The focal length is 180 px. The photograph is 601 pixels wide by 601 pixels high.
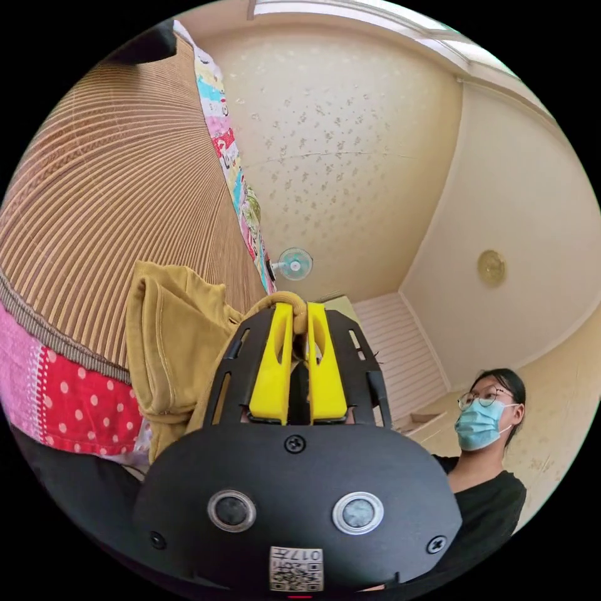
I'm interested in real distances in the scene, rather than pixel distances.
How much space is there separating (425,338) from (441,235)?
2.199 m

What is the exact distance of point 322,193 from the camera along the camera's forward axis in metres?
1.746

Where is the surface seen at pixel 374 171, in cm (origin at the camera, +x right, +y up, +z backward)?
(81.6, 157.1, -159.9)

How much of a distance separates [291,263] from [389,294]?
2.932 metres

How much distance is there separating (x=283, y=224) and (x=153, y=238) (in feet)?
6.375

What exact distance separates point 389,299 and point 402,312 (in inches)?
17.33

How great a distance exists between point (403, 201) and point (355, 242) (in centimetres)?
96.3

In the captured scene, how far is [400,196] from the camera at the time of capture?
1936 millimetres

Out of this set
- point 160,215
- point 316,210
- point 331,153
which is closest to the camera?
point 160,215

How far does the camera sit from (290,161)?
54.22 inches

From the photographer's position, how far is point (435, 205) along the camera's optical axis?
83.99 inches

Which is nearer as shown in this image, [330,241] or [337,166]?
[337,166]

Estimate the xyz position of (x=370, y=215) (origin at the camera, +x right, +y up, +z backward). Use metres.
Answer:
(0.902, 1.245, -2.140)

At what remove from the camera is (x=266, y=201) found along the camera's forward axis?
167.4 cm

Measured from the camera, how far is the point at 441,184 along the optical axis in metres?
1.807

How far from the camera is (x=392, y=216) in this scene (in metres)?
2.215

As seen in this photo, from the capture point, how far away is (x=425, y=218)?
7.689 ft

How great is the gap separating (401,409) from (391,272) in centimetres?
271.6

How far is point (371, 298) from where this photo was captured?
393.6cm

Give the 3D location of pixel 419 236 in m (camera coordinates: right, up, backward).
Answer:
(2.103, 1.279, -2.669)

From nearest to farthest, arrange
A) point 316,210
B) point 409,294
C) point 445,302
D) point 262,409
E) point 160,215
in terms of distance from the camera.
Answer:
1. point 262,409
2. point 160,215
3. point 316,210
4. point 445,302
5. point 409,294

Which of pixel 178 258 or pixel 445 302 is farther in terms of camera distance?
pixel 445 302

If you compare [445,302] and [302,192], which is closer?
[302,192]
